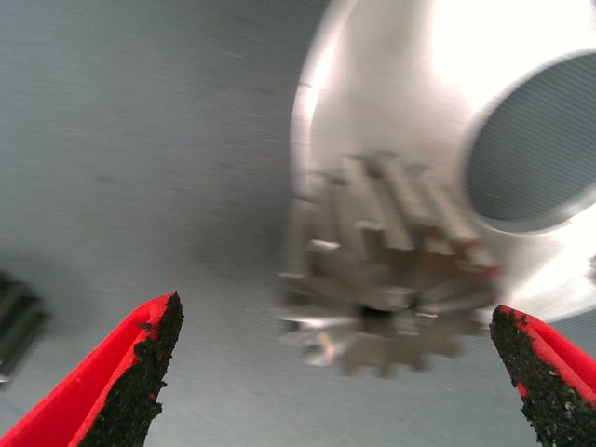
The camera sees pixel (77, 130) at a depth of 0.09 meters.
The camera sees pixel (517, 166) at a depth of 0.11 meters.
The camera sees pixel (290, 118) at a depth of 0.09 meters.
